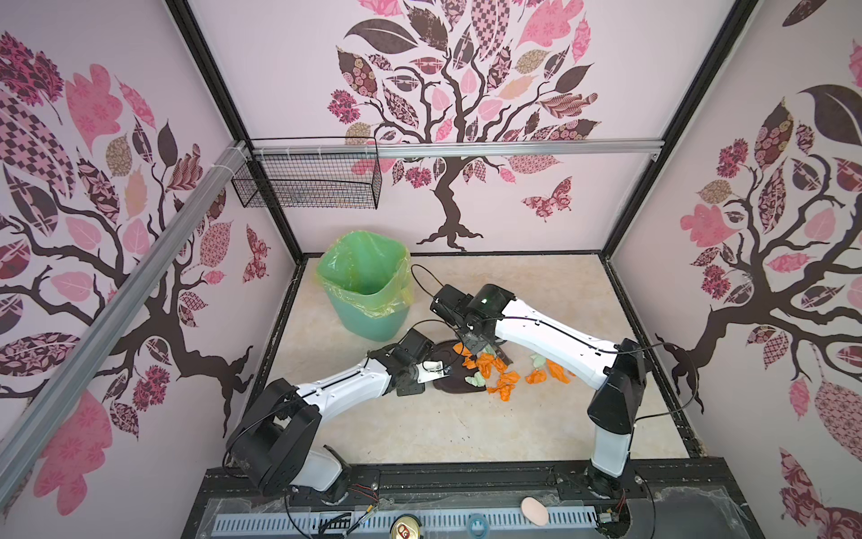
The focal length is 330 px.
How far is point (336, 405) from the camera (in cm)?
50.3
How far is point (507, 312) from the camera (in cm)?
53.9
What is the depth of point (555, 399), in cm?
88.9
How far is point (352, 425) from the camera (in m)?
0.857
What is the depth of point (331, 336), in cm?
101.2
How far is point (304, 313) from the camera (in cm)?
107.4
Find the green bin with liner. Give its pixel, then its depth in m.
(366, 277), 1.075 m
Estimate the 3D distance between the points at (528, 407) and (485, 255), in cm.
57.5
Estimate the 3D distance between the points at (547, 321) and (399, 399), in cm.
52.6
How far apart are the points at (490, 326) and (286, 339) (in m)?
0.735
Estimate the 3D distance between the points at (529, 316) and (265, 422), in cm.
42.7
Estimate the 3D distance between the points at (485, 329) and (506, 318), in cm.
5.3
